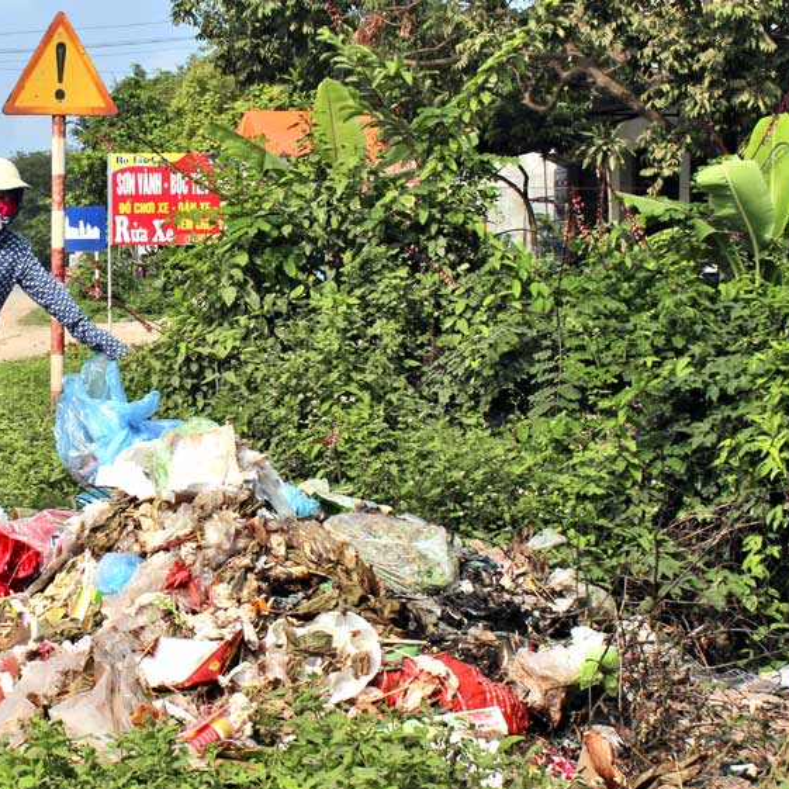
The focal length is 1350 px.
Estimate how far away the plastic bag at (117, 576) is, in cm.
542.6
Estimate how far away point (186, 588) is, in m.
5.07
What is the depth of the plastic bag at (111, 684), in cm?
407.8
